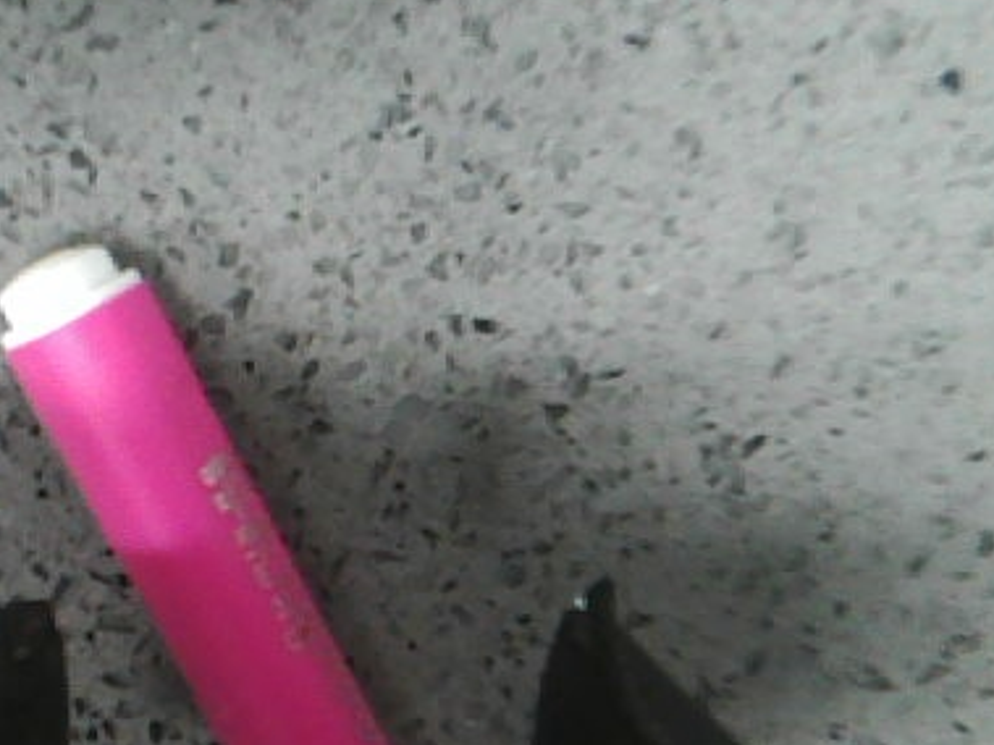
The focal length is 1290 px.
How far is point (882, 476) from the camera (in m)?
0.147
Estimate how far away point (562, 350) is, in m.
0.142
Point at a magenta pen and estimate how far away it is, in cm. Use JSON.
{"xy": [106, 371], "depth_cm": 12.2}
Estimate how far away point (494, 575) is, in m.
0.143
